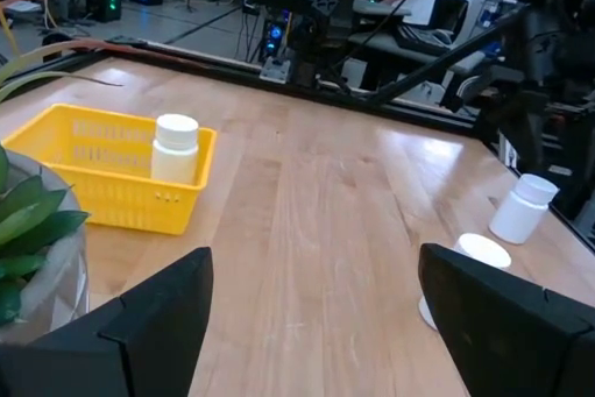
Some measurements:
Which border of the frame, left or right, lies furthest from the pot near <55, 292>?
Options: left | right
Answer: right
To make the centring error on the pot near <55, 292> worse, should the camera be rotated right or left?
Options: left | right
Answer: right
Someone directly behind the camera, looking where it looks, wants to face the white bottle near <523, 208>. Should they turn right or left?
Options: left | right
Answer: right
